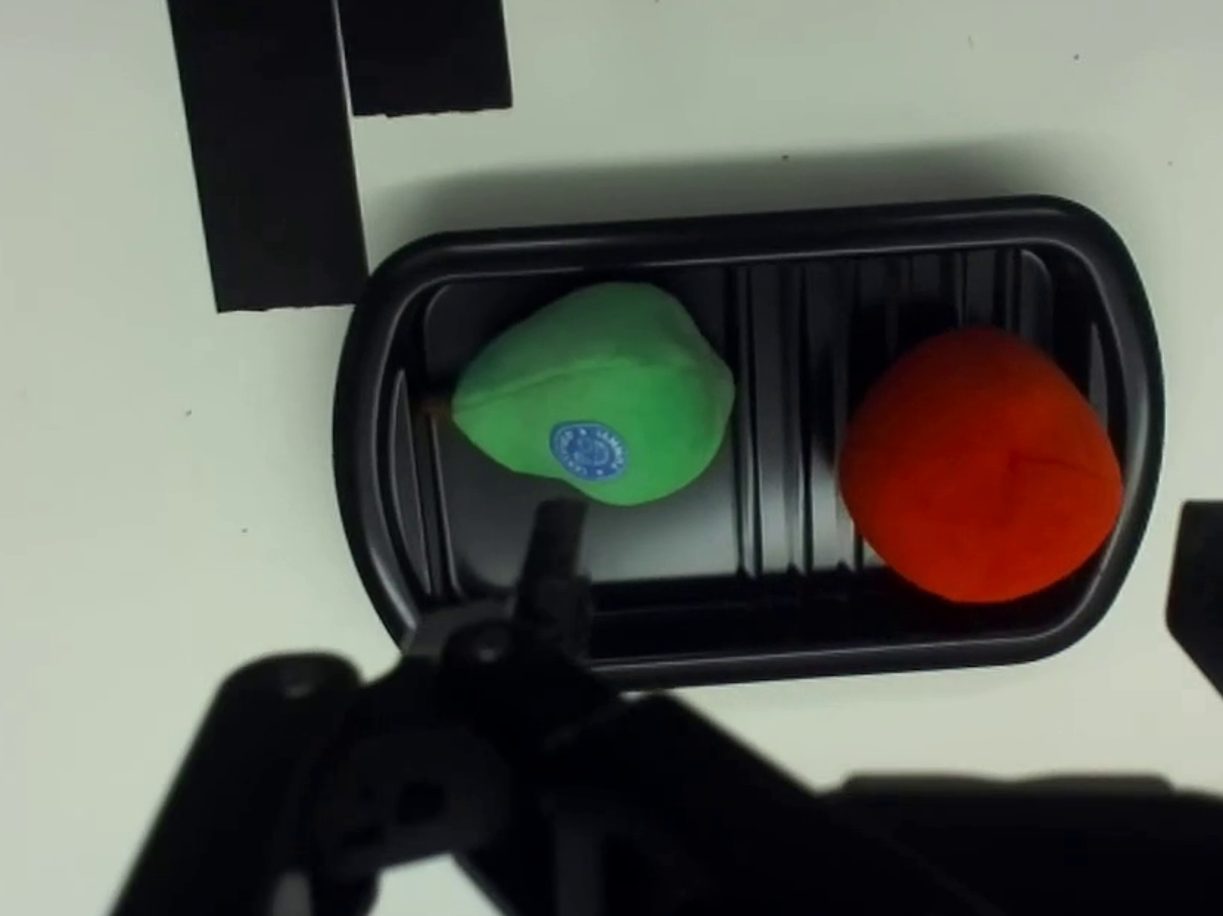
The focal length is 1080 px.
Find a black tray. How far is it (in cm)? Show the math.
Pixel: (752, 620)
Edge pixels: (735, 215), (764, 681)
Apparent size = √((764 - 735)² + (681 - 215)²) = 467 px
Real size ≈ 15.3 cm
Depth = focal length × real size / apparent size = 1080 × 15.3 / 467 = 35.4 cm
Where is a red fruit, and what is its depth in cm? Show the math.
Pixel: (980, 461)
Edge pixels: (890, 368), (1066, 576)
Apparent size = √((1066 - 890)² + (576 - 368)²) = 272 px
Real size ≈ 7.9 cm
Depth = focal length × real size / apparent size = 1080 × 7.9 / 272 = 31.4 cm
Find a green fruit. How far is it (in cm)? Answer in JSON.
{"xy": [604, 395], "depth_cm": 29.2}
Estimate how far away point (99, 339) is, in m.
0.35
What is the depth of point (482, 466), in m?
0.36
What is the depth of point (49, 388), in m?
0.35
